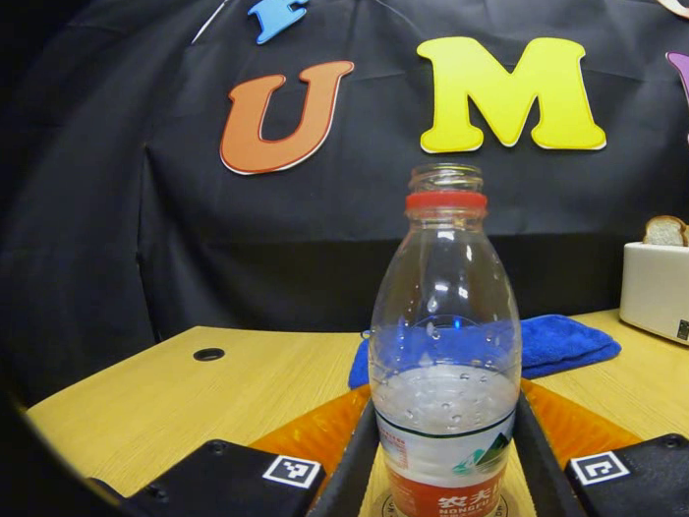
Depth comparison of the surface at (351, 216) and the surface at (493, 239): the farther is the surface at (351, 216).
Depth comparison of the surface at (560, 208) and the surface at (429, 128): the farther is the surface at (429, 128).
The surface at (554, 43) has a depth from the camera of 14.1 inches.
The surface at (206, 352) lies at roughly 17.5 inches from the camera.
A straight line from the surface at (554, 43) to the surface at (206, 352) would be 34.3 inches long.
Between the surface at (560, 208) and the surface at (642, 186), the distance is 6.9 inches.
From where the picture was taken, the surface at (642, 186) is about 13.0 inches away.
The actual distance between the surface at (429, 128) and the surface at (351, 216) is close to 8.2 inches.
